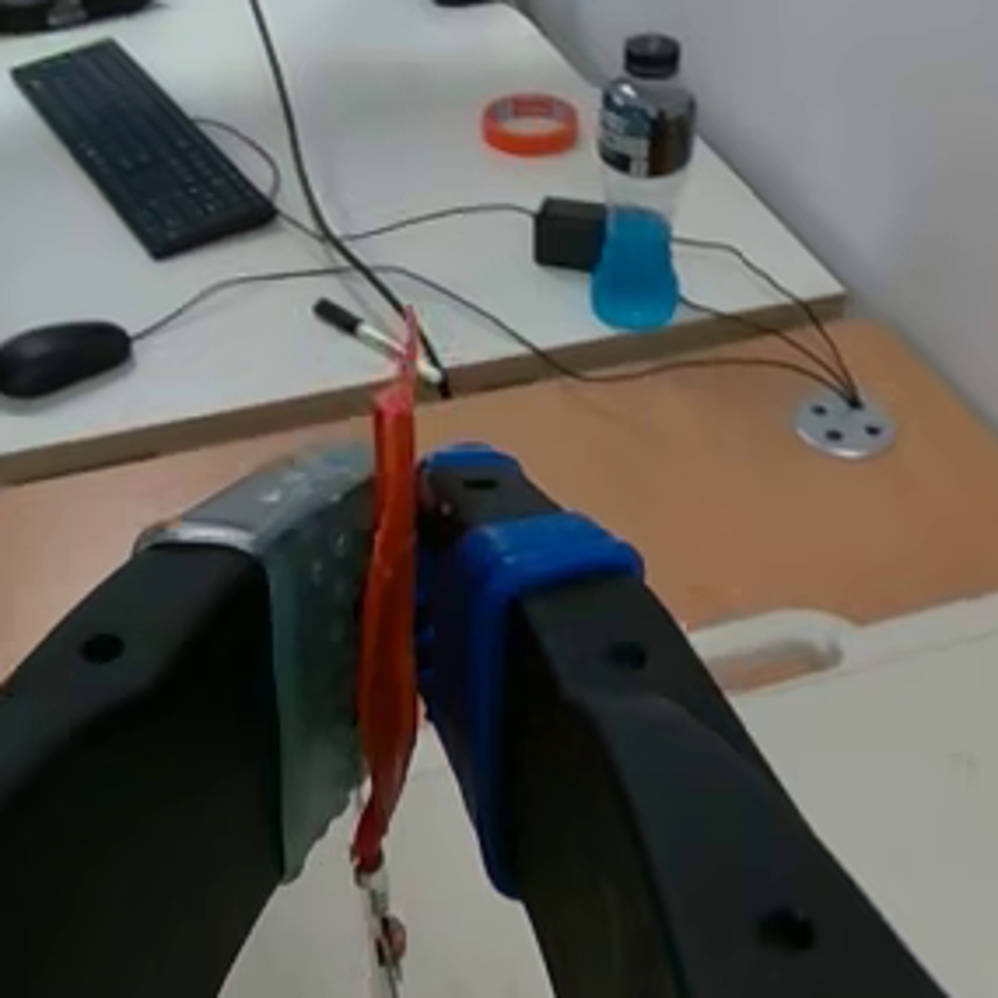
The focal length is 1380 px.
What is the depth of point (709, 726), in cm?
8.5
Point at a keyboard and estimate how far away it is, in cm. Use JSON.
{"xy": [155, 166], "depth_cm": 122.9}
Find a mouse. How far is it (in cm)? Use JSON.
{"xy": [40, 365], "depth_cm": 99.0}
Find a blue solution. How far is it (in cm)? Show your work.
Pixel: (639, 295)
Edge pixels: (635, 208), (635, 327)
Apparent size = 327 − 208 = 119 px
Real size ≈ 9.4 cm
Depth = focal length × real size ÷ apparent size = 1380 × 9.4 ÷ 119 = 109.0 cm
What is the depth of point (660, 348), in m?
1.077
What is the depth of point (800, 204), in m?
1.203
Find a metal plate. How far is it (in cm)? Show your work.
Pixel: (856, 435)
Edge pixels: (796, 414), (894, 440)
Apparent size = √((894 − 796)² + (440 − 414)²) = 101 px
Real size ≈ 7.3 cm
Depth = focal length × real size ÷ apparent size = 1380 × 7.3 ÷ 101 = 99.7 cm
